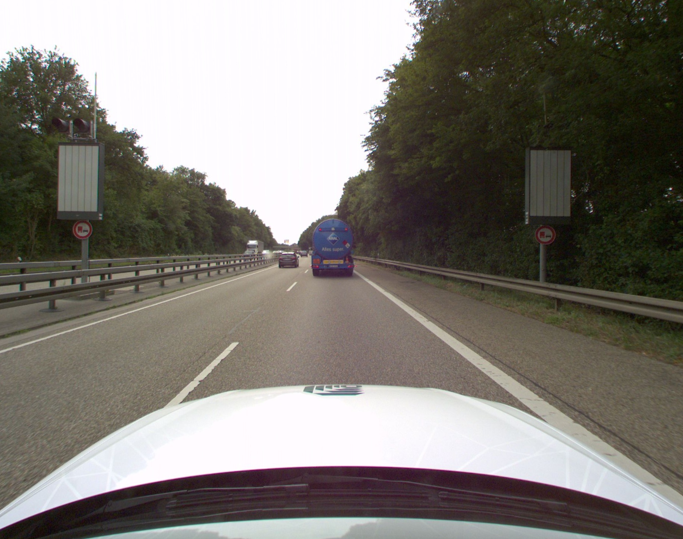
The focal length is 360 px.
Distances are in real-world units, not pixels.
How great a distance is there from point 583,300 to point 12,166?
36.3 m

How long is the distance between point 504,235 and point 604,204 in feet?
21.5

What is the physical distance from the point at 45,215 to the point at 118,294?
2725 centimetres

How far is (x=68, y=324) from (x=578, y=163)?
1445 centimetres

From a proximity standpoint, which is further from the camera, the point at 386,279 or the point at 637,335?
the point at 386,279

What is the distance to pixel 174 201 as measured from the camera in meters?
53.9

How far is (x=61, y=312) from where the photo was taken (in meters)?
8.66

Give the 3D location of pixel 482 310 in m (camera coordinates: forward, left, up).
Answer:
(9.16, -3.50, -0.99)

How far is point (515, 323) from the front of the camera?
7.61 m

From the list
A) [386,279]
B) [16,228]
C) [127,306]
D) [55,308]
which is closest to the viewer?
[55,308]

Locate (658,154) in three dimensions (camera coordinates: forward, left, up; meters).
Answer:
(9.07, -7.86, 2.84)

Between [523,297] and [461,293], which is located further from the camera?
[461,293]

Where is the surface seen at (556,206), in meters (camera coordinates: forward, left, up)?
(11.07, -6.51, 1.90)

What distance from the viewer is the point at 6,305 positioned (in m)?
7.13

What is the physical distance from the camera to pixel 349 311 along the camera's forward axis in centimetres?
911

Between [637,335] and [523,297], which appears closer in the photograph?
[637,335]

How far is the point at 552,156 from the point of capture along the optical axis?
1099 centimetres

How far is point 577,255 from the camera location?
12161 millimetres

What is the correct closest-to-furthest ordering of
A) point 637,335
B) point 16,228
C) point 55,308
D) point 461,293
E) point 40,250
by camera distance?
point 637,335, point 55,308, point 461,293, point 16,228, point 40,250

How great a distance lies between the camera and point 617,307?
6.59m

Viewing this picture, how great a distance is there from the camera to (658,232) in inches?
350

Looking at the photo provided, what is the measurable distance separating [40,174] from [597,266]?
121 feet

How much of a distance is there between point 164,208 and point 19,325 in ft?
183
